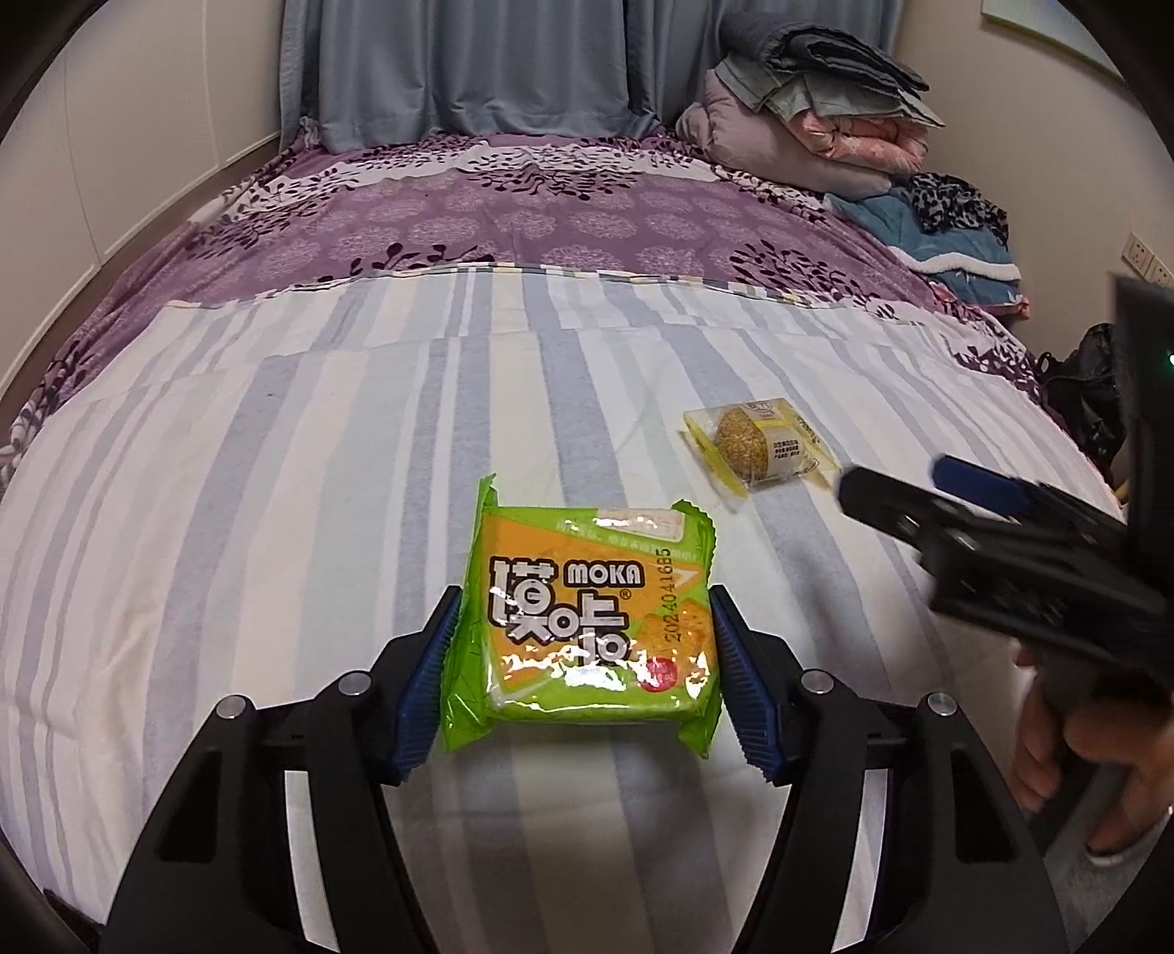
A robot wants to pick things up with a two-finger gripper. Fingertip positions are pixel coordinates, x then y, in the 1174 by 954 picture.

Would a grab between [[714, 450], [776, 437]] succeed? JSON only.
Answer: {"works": false, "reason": "too_narrow"}

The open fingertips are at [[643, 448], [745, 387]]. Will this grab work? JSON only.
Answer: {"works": false, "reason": "slips"}

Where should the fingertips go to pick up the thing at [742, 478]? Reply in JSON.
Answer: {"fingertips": [[697, 395], [799, 503]]}

